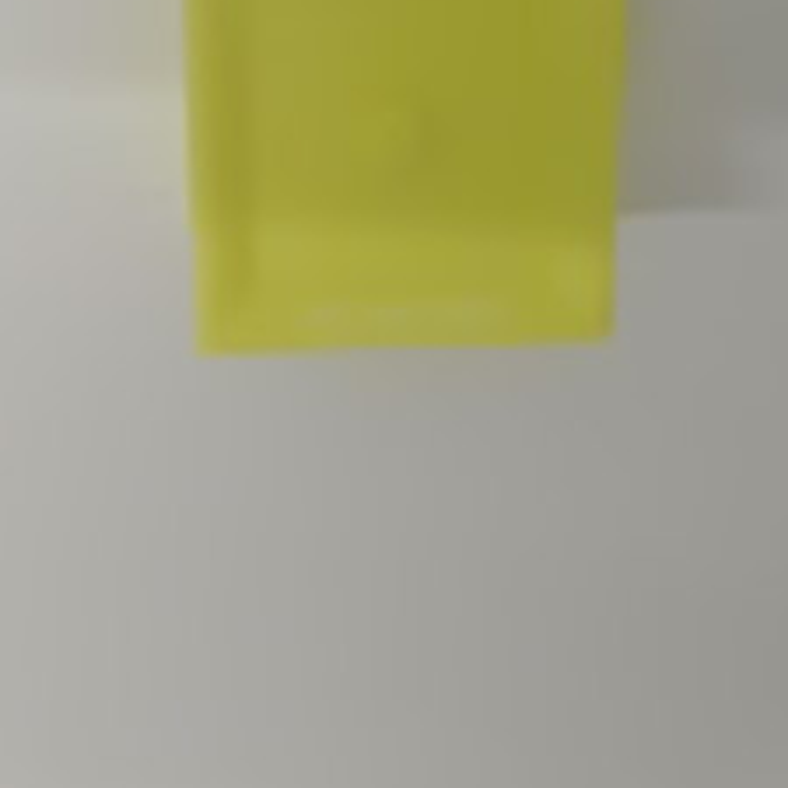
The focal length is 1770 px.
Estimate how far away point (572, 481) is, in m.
0.293
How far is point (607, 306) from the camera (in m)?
0.231
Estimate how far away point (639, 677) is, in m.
0.302
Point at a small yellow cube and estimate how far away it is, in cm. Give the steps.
Location: (404, 50)
Opposite edges: (190, 120), (618, 120)
Apparent size = 618 - 190 = 428 px
Real size ≈ 5.4 cm
Depth = focal length · real size / apparent size = 1770 · 5.4 / 428 = 22.3 cm
